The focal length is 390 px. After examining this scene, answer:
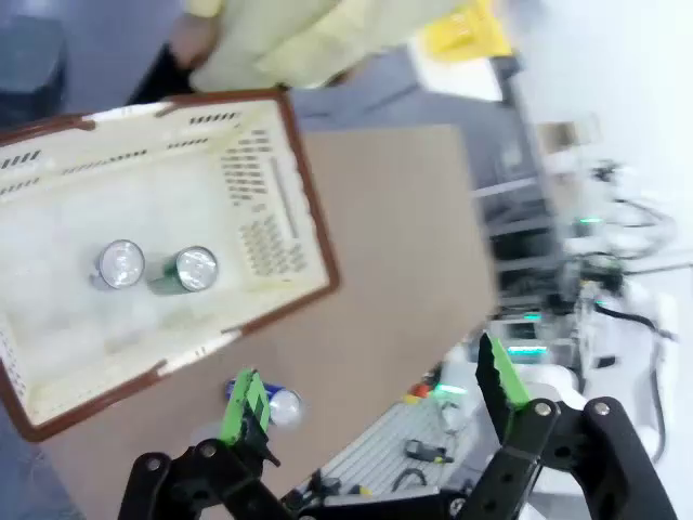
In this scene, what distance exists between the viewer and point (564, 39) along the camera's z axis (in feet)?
11.395

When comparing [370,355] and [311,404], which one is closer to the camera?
[311,404]

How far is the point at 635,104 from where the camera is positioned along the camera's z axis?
3176 millimetres

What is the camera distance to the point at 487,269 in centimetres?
118.8

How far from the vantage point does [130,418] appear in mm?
450

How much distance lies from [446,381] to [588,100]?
162.67 inches

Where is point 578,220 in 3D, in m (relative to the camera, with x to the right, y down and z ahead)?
(1.829, -0.461, 2.802)

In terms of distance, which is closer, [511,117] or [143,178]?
[143,178]

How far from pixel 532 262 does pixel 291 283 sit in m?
2.614

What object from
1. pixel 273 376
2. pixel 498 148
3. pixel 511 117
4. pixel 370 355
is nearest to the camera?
pixel 273 376

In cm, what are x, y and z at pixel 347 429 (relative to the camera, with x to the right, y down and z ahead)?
(-1.3, 29.7, 72.5)

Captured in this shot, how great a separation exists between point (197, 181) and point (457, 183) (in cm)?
78.1

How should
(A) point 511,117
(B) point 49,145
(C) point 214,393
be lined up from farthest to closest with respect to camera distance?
(A) point 511,117
(C) point 214,393
(B) point 49,145

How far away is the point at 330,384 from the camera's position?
70.7 cm

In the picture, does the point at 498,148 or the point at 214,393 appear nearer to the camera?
the point at 214,393

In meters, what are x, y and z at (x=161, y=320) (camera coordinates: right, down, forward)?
(-0.269, 0.060, 0.502)

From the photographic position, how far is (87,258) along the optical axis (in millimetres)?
430

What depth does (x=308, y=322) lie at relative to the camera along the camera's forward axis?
0.684 metres

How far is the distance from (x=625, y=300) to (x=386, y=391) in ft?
2.395

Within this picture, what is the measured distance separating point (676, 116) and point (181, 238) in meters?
4.628

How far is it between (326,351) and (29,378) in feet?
1.636

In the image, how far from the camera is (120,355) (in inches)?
16.78

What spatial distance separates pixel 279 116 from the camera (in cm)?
43.0
